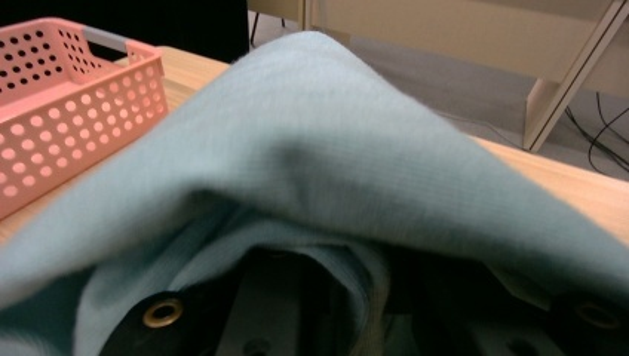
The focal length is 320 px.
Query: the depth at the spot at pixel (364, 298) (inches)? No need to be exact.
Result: 3 in
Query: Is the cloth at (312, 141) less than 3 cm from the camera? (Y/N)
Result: N
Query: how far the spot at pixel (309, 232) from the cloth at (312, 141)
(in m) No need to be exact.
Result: 0.02 m
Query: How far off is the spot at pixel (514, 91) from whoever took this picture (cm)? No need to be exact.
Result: 201 cm
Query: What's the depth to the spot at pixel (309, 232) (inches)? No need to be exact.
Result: 3 in
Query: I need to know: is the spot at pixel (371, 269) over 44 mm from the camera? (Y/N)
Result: Y
